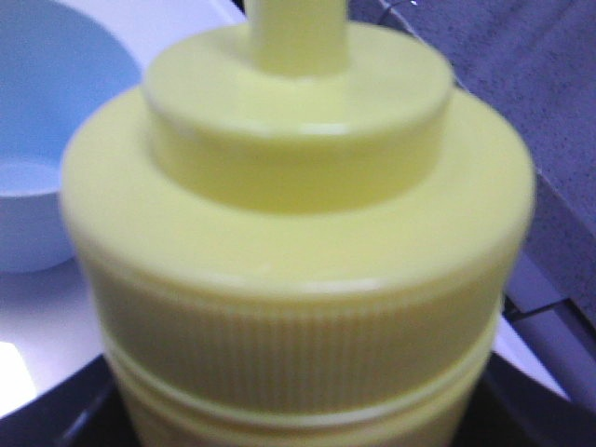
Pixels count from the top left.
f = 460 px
What distance is point (x=413, y=143) from the camera at? Reply in plain English.
Answer: Seen from the camera, point (x=413, y=143) lies at a depth of 6.4 cm.
In this picture, how far from the camera is point (x=277, y=70)? Reply in plain English.
Answer: The distance between the lens and point (x=277, y=70) is 6.6 cm.
the depth at point (x=423, y=119)? Reply in plain English.
Answer: The scene depth at point (x=423, y=119) is 6.5 cm.
Is point (x=189, y=135) nearer than 10 cm to the camera or not?
Answer: Yes
I want to know how far point (x=413, y=143) is from point (x=279, y=79). Reply in plain English.
Answer: Going straight from point (x=413, y=143) to point (x=279, y=79) covers 2.1 cm.
